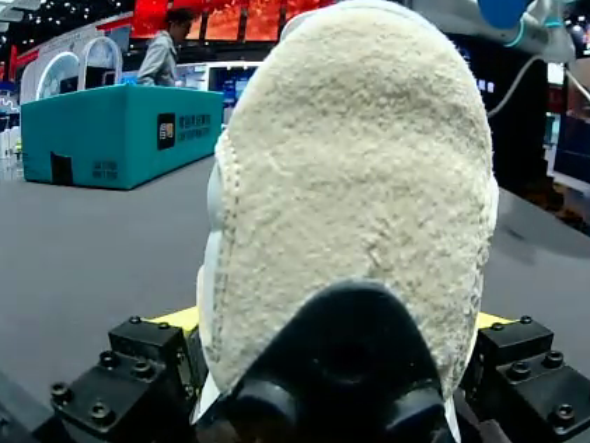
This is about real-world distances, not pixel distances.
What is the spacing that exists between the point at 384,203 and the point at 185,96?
1.647 feet

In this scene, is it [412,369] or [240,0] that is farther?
[240,0]

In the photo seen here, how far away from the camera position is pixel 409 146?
67 mm

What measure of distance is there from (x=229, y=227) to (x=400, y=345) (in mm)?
49

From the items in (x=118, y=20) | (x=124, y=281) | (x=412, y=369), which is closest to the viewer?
(x=412, y=369)

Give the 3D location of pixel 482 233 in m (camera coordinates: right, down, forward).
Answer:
(0.049, 0.004, 0.067)

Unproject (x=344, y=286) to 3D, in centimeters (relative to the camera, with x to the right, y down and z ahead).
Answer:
(1.0, 1.4, 6.3)

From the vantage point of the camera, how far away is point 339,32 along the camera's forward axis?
0.228 feet

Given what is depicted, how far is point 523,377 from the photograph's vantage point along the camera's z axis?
0.057 m

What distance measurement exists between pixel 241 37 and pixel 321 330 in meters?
7.018

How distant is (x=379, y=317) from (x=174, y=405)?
0.237ft

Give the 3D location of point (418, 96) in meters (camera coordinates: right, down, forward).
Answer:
(0.031, -0.033, 0.067)

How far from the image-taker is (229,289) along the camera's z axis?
72 mm

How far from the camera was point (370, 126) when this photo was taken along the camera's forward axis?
0.227 feet

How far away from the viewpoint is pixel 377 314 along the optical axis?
0.061m

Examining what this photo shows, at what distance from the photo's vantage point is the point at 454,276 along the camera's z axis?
0.065 meters

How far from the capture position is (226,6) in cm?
536.3

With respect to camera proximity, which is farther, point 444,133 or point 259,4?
point 259,4

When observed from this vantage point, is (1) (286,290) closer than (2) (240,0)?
Yes

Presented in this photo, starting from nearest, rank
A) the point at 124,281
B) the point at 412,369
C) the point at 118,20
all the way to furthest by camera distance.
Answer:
the point at 412,369
the point at 124,281
the point at 118,20

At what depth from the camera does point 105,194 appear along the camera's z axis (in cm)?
34.2

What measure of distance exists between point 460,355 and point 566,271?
0.217 m

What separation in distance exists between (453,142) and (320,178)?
3.7 centimetres
